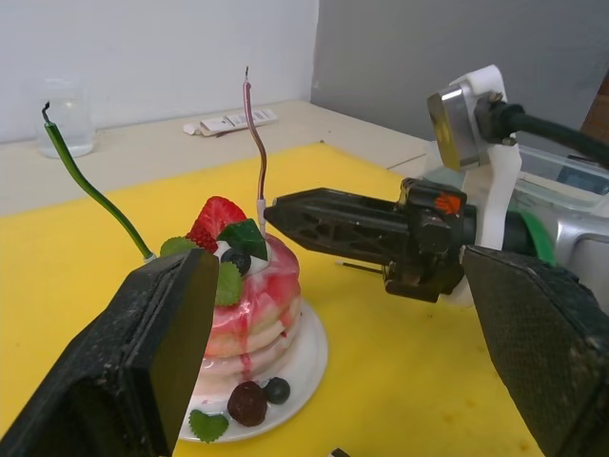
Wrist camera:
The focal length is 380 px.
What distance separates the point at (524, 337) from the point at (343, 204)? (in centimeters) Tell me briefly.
Between the point at (524, 337) and the point at (343, 204), the distance is 12.8cm.
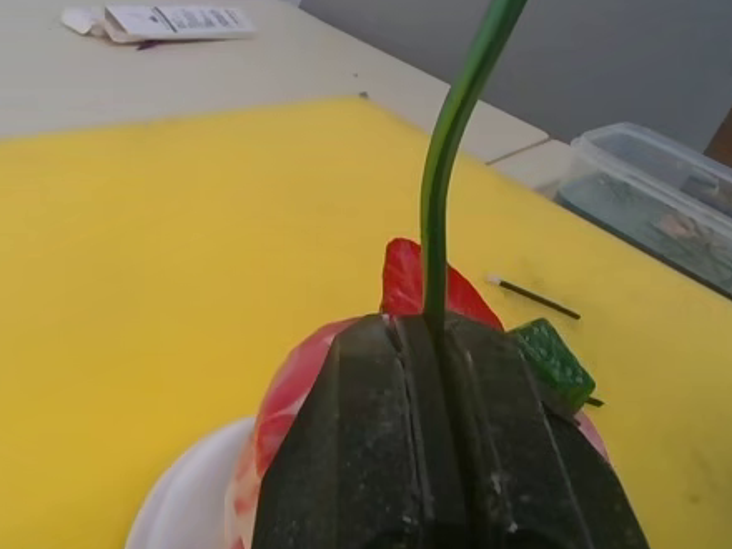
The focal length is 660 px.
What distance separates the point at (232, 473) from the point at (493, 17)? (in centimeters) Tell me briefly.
Between the point at (232, 473) and the point at (493, 17), the distance is 13.2cm.
